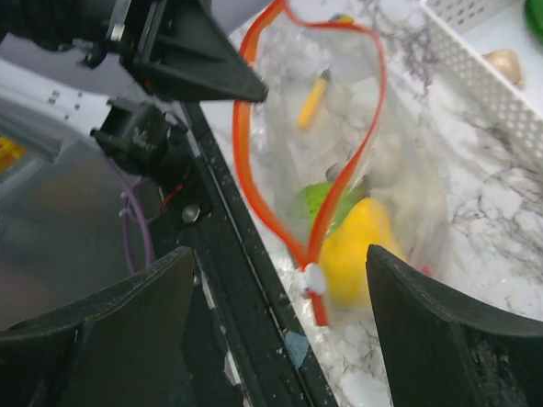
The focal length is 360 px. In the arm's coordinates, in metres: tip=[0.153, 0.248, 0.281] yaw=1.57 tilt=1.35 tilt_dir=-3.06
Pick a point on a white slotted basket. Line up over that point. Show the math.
White slotted basket: at (455, 7)
Where the gripper would land: (382, 332)
Offset right in the picture ≈ 0.145 m
Offset up in the picture ≈ 0.368 m
Picture right, in the arm's axes = (cos(yaw), sin(yaw)) = (cos(1.57), sin(1.57)) = (0.001, 1.000)
Picture up, in the arm's axes = (-sin(yaw), cos(yaw)) = (-1.000, 0.001)
Move = offset right × picture right + offset up × picture up = 0.145 × (0.001, 1.000) + 0.368 × (-1.000, 0.001) = (-0.368, 0.145) m
New position = tip + move = (0.153, 0.248) + (-0.368, 0.145) = (-0.215, 0.393) m
Distance to move = √((-0.368)² + 0.145²) = 0.396 m
Lined up before moving (within 0.02 m)? 0.396 ≥ 0.02, so no
